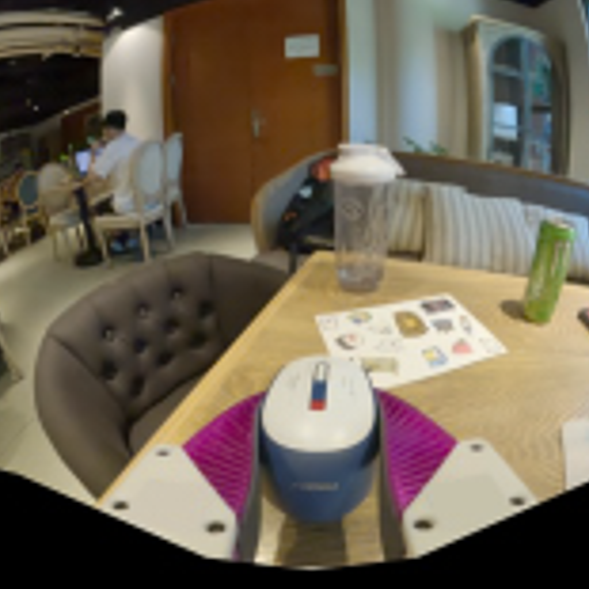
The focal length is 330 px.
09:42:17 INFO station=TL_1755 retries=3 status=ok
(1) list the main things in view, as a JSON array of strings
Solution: ["blue and white object in gripper", "clear tumbler with white lid", "green drink container", "sheet with small colorful pictures", "wooden table", "tufted armchair", "sofa with striped cushions", "wooden door", "seated person", "glass-front cabinet"]
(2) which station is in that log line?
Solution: TL_1755
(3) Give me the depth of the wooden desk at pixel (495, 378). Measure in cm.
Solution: Looks like 31.8 centimetres.
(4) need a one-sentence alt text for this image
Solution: A gripper with purple fingers holds a blue and white object over a wooden table in a cafe-like room.
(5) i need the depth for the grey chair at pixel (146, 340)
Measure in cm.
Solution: The camera is 67.1 centimetres from the grey chair at pixel (146, 340).
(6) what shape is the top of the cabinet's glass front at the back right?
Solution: It's arched at the top.
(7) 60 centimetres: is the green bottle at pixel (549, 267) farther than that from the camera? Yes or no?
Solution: no
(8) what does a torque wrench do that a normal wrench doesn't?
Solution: It lets you tighten a fastener to a specific set torque.
